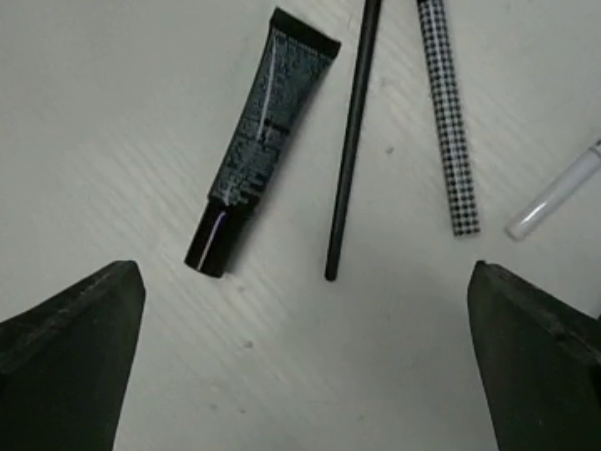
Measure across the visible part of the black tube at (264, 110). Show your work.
Actual size ≈ 9.6 cm
Endpoints: (186, 263), (309, 26)
Size in the image = √((309 − 186)² + (263 − 26)²) = 267 px
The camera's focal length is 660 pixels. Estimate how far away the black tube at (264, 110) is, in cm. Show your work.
Depth = focal length × actual size ÷ size in the image = 660 × 9.6 ÷ 267 = 23.7 cm
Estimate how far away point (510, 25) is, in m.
0.234
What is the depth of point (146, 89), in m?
0.254
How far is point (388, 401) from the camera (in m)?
0.234
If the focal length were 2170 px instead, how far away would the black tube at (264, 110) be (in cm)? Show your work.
Depth = focal length × actual size ÷ size in the image = 2170 × 9.6 ÷ 267 = 78.0 cm
